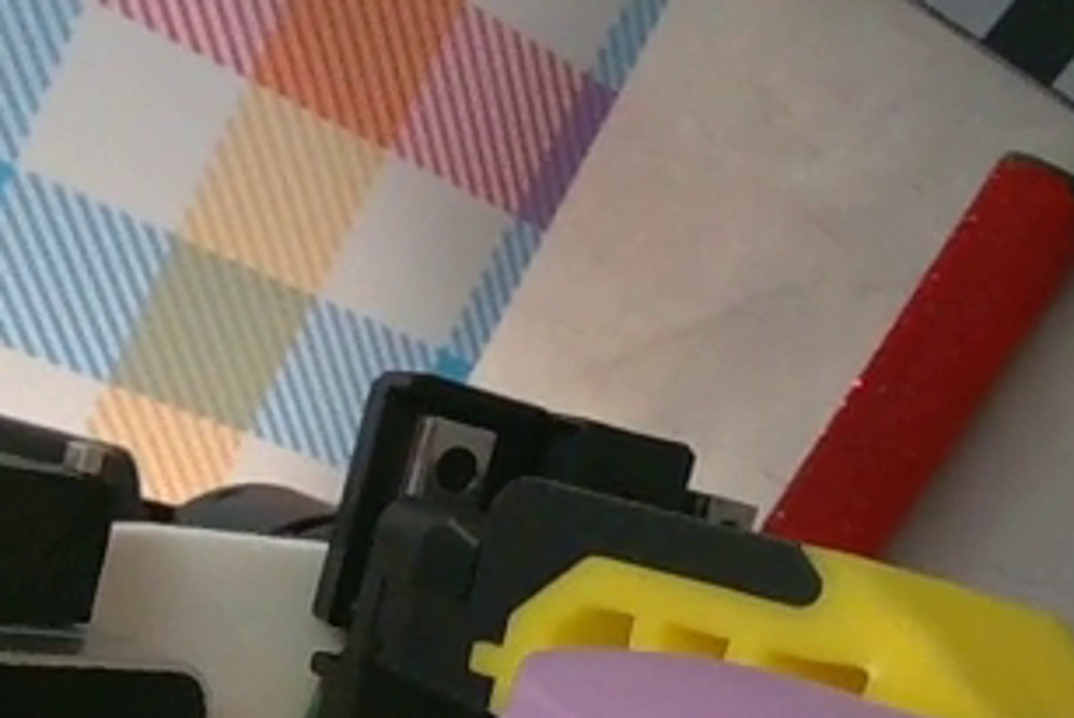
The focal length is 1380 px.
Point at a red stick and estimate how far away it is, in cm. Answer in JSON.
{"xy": [939, 351], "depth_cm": 45.4}
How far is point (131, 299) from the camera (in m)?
0.714
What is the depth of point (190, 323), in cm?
73.2
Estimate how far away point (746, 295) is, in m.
0.585
